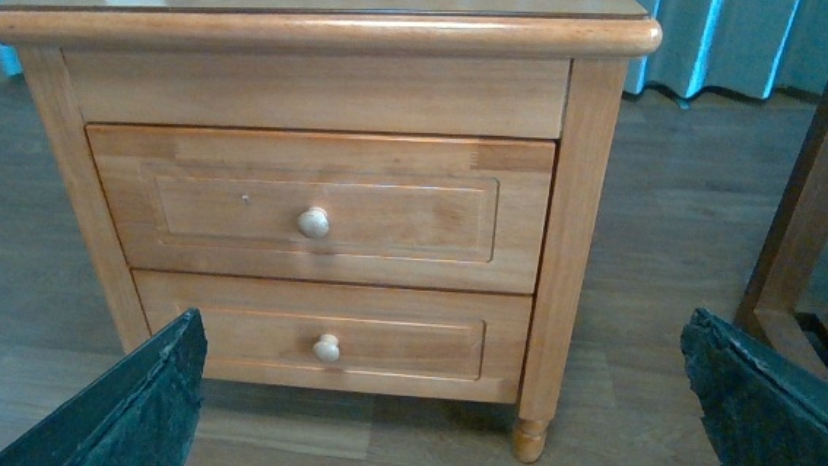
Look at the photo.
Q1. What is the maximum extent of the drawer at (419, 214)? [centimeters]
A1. 36.8 cm

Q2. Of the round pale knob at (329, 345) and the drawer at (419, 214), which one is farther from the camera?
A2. the round pale knob

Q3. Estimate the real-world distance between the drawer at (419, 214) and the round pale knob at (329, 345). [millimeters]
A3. 168 mm

